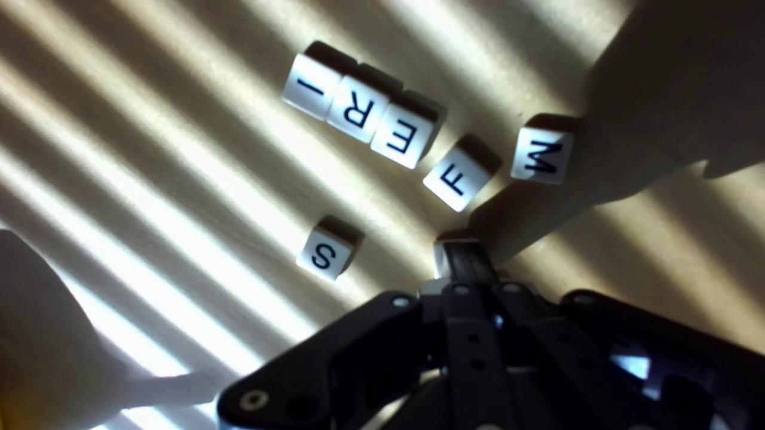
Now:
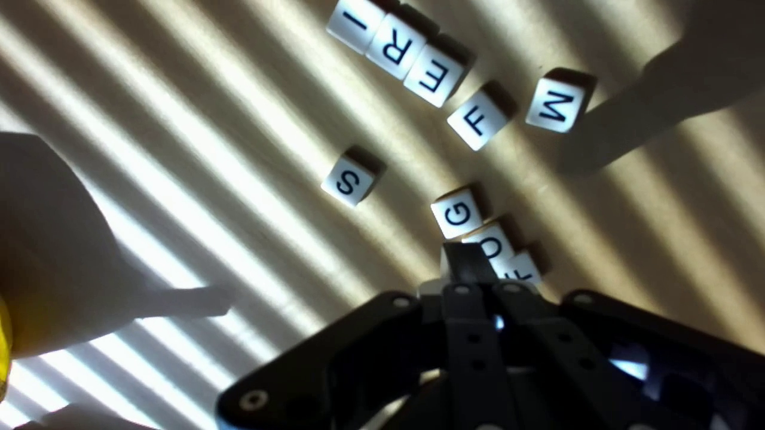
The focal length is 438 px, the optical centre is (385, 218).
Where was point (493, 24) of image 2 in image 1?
[460, 75]
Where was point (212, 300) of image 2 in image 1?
[197, 387]
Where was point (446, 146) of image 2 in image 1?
[426, 209]
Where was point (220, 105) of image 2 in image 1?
[184, 185]
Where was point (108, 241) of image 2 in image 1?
[87, 331]
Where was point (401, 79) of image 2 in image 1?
[368, 142]
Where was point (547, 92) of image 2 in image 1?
[531, 142]
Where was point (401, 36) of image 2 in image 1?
[362, 98]
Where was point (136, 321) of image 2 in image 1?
[123, 412]
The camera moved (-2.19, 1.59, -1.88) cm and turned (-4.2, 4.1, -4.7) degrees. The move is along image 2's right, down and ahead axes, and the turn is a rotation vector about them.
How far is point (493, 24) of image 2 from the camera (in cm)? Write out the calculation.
Same point in image 1: (460, 75)
Lens distortion: small
Corrected for the turn = (460, 75) rotated by (4.2, -4.1, 4.7) degrees = (443, 46)
Parallax in x = 443 - 493 = -50 px
Pixels from centre = 443 - 385 = 58 px
Depth = (focal length × move right - pixels from centre × move ahead) / parallax = (438 × (-2.19) - 58 × (-1.88)) / (-50) = (-959.22 - (-109.04)) / (-50) = -850.18 / (-50) = 17.0 cm
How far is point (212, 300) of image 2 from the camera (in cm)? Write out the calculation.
Same point in image 1: (197, 387)
Lens distortion: small
Corrected for the turn = (197, 387) rotated by (4.2, -4.1, 4.7) degrees = (152, 339)
Parallax in x = 152 - 212 = -60 px
Pixels from centre = 152 - 385 = -233 px
Depth = (focal length × move right - pixels from centre × move ahead) / parallax = (438 × (-2.19) - (-233) × (-1.88)) / (-60) = (-959.22 - 438.04) / (-60) = -1397.26 / (-60) = 23.3 cm
